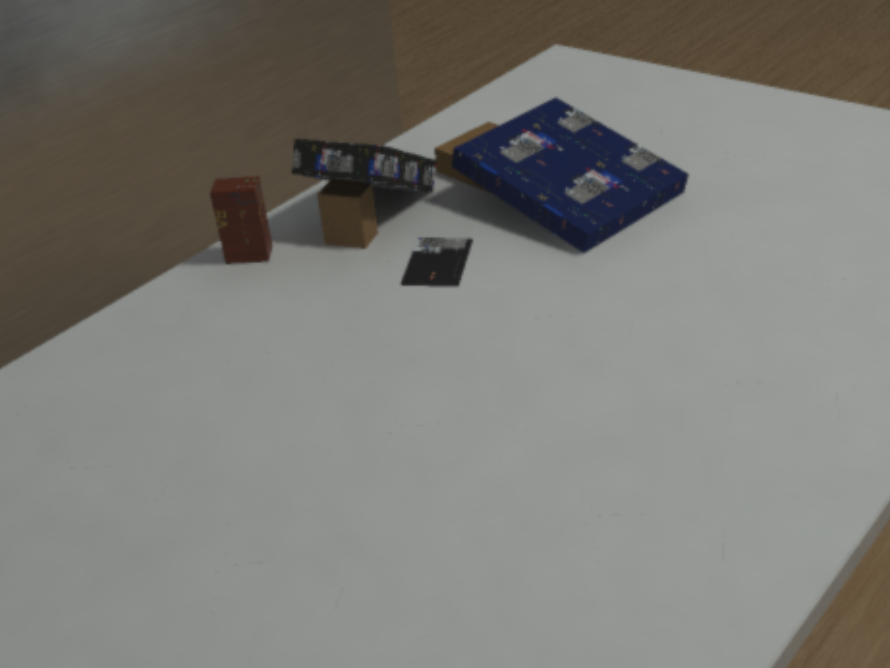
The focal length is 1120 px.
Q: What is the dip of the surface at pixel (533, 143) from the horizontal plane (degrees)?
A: Approximately 12°.
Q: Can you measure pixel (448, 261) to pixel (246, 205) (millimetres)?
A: Approximately 193 millimetres.
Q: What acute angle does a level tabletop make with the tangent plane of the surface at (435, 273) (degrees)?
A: Approximately 0°.
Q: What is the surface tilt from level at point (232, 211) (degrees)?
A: Approximately 90°.
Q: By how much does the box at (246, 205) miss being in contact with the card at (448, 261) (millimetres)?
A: Approximately 135 millimetres.
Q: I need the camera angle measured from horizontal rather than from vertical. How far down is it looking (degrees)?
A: Approximately 34°.
